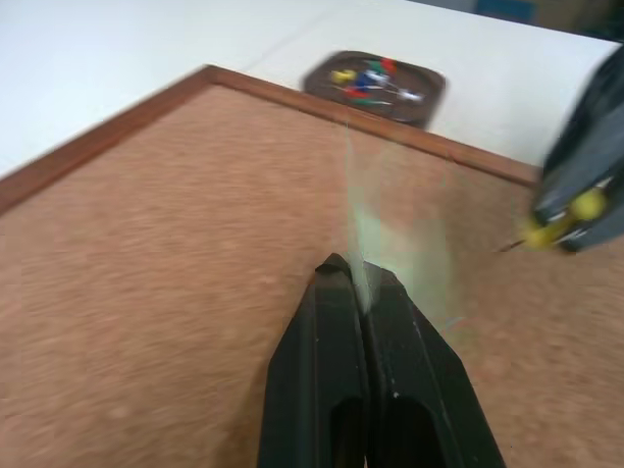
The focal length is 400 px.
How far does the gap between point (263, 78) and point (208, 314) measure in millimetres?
218

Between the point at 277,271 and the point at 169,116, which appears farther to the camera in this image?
the point at 169,116

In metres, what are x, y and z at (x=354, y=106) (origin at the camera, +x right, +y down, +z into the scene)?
(0.027, -0.082, 0.258)

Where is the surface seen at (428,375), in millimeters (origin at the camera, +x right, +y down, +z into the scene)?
(18, 22, 61)

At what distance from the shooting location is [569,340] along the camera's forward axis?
142mm

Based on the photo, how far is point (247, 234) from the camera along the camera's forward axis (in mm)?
170

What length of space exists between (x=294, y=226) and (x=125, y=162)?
0.095 meters

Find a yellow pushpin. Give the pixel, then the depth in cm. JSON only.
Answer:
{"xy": [562, 228], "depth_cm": 7.4}

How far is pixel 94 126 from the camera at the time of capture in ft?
0.706

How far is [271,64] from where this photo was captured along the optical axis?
32.2 centimetres

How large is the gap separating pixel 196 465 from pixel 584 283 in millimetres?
159

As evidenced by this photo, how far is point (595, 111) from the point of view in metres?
0.082

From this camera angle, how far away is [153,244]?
6.37 inches

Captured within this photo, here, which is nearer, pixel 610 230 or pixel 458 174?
pixel 610 230

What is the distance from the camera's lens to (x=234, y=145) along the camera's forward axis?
0.713ft

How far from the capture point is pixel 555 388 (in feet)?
0.421

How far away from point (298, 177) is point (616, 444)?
157 mm
